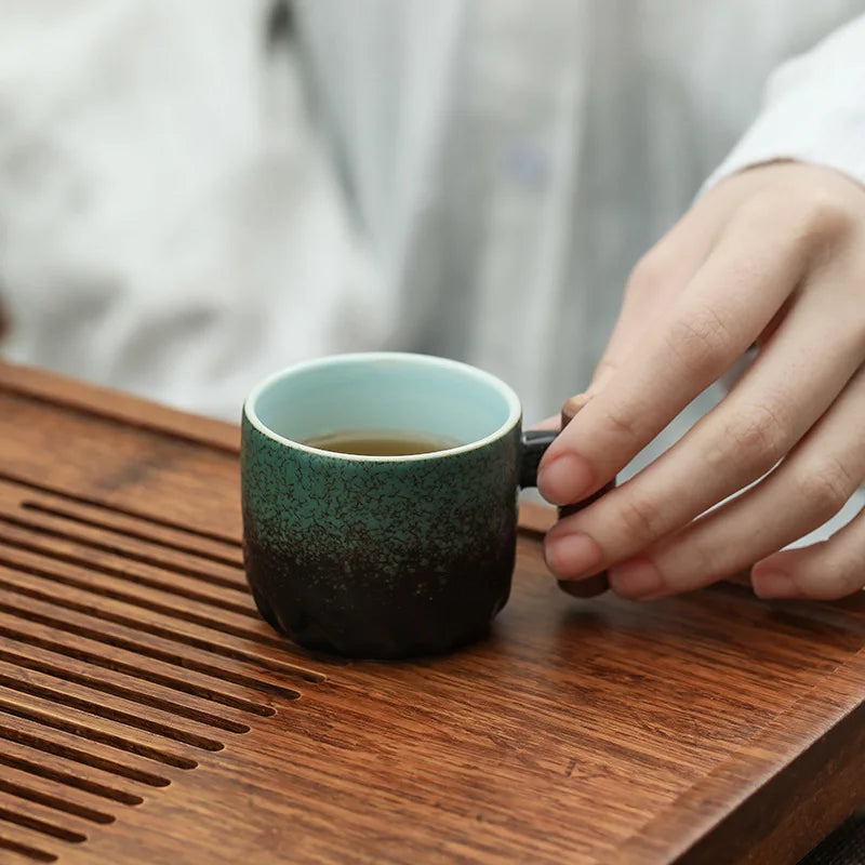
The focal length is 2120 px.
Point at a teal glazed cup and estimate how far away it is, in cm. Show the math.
Location: (382, 506)
Endpoints: (343, 653), (423, 355)
Apparent size = √((423 − 343)² + (653 − 355)²) = 309 px
Real size ≈ 7.0 cm
Distance from the camera = focal length × real size ÷ apparent size = 2120 × 7.0 ÷ 309 = 48.0 cm
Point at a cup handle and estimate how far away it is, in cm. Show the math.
Location: (529, 478)
Endpoints: (561, 409), (587, 597)
Apparent size = √((587 − 561)² + (597 − 409)²) = 190 px
Real size ≈ 4.5 cm
Distance from the camera = focal length × real size ÷ apparent size = 2120 × 4.5 ÷ 190 = 50.2 cm
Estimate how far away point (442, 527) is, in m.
0.47
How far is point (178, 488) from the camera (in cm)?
57.3
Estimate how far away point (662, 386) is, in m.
0.49
